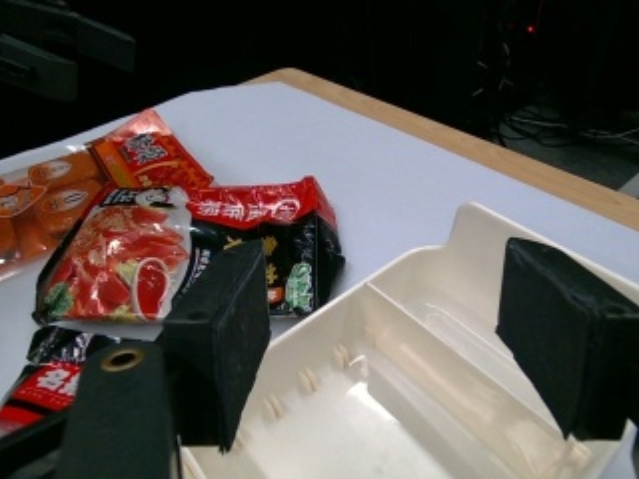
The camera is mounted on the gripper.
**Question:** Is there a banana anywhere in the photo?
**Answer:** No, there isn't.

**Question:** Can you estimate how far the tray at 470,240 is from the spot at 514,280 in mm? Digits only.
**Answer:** 170

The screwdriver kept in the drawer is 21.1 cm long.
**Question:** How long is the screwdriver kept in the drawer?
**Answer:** The screwdriver in the drawer is 21.1 cm long.

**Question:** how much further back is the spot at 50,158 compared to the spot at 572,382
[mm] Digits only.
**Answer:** 442

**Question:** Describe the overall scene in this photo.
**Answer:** A gripper with two dark fingers is open over a table with a white top and a wooden edge. A cream plastic tray with a divider sits on the right, and several shiny food packages in red, black and orange lie on the left. The background is dark, with some cables visible at the upper right.

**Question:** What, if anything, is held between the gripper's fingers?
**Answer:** Nothing; the fingers are open.

